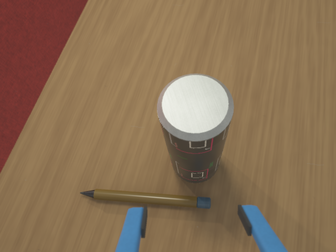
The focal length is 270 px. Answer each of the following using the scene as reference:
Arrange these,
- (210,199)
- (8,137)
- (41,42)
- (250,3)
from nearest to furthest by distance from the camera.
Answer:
(210,199)
(250,3)
(8,137)
(41,42)

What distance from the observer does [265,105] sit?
12.86 inches

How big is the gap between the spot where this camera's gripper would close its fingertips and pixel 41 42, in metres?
0.792

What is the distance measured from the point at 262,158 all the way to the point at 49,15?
0.734 meters

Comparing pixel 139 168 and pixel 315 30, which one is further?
pixel 315 30

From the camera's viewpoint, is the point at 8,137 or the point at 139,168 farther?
the point at 8,137

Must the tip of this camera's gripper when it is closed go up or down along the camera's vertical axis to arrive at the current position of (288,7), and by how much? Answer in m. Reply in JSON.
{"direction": "up", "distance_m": 0.204}

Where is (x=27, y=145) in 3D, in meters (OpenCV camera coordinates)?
(-0.172, 0.023, 0.335)

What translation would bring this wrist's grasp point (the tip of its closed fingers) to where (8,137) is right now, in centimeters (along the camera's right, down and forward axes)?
(-42.9, -0.5, 60.0)

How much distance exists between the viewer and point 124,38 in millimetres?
390

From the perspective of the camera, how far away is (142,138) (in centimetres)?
32.4

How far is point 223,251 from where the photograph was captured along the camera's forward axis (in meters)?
0.267

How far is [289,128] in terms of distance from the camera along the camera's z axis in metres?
0.312

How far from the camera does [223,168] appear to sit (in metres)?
0.301

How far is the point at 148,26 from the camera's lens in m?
0.395

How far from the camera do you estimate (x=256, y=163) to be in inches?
11.79

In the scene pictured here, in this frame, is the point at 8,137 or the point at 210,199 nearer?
the point at 210,199

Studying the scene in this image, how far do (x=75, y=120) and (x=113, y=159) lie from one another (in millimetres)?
75

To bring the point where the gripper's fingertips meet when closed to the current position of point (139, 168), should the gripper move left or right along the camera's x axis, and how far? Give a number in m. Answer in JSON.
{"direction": "left", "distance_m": 0.043}

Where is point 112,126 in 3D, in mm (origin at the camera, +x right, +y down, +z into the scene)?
(-68, 0, 335)

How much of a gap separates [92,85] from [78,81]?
0.022 meters

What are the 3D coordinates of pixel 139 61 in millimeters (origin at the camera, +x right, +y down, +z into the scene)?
(-38, -87, 371)

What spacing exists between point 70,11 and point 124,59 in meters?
0.613

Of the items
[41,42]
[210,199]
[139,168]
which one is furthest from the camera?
[41,42]

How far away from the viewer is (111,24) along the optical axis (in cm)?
40.4

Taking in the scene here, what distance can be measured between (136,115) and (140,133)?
25mm

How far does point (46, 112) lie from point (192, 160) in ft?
0.741
